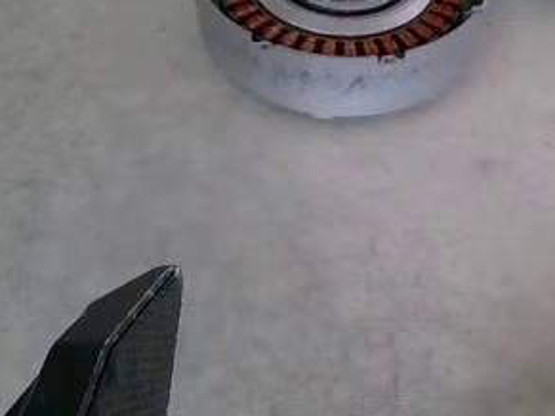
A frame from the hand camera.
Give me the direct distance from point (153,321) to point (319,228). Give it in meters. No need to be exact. 0.11 meters.
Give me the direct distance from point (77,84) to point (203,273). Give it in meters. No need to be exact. 0.08 meters.
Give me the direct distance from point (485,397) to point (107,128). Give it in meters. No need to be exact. 0.13 meters.
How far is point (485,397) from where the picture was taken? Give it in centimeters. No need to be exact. 17 centimeters.
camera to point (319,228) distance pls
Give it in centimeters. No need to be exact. 20 centimeters.
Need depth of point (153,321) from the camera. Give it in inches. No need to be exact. 4 inches.
